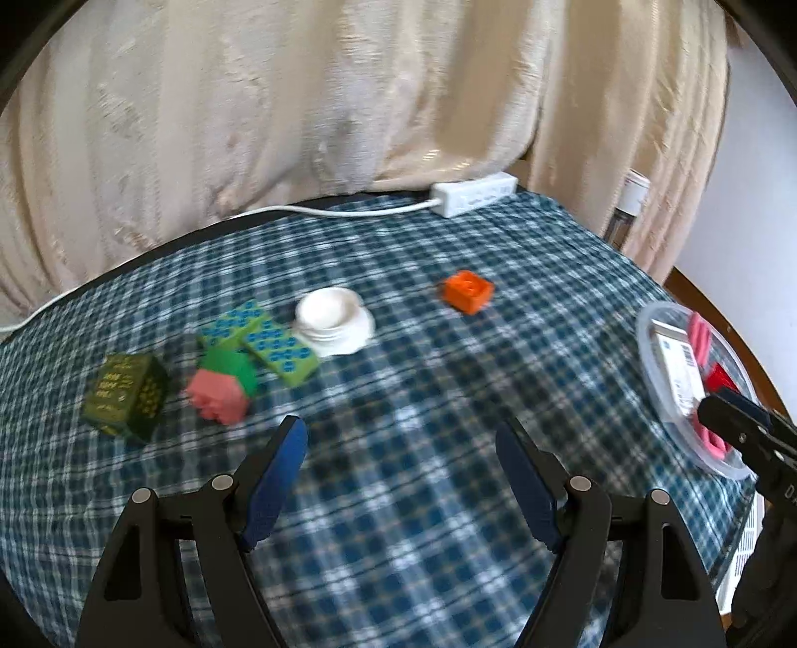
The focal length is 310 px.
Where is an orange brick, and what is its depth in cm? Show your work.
Position in the image: (468, 292)
Opposite edges: (444, 280), (488, 304)
Span in pixels = √((488 - 444)² + (304 - 280)²) = 50 px
Real span ≈ 4.6 cm
Distance from the camera = focal length · real span / span in pixels = 310 · 4.6 / 50 = 28.5 cm
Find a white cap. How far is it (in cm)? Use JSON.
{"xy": [334, 319], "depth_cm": 22.9}
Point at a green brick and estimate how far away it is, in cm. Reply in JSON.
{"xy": [232, 367], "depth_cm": 18.1}
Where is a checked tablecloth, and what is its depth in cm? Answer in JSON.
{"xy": [409, 499], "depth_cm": 16.1}
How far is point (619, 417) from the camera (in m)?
0.20
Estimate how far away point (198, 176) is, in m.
0.30
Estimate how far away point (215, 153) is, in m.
0.29
